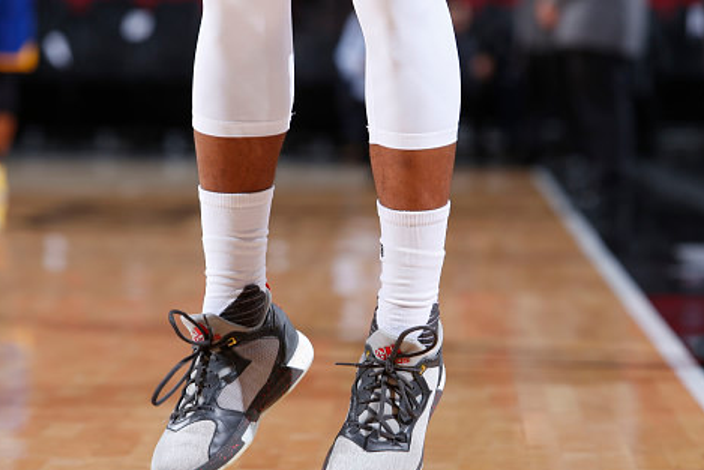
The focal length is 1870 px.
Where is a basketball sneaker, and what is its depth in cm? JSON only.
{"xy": [225, 386], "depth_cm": 232.6}
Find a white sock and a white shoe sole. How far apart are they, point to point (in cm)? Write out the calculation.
White sock: pixel (410, 266), depth ≈ 227.9 cm
White shoe sole: pixel (251, 431), depth ≈ 232.0 cm
Gap in the image plane ≈ 28.4 cm
Depth gap = 232.0 - 227.9 = 4.1 cm
Straight-line distance = √(gap in the image plane² + depth gap²) = √(28.4² + 4.1²) = 28.7 cm
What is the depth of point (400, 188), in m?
2.257
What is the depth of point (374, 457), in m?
2.222
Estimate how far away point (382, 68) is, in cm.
224.3
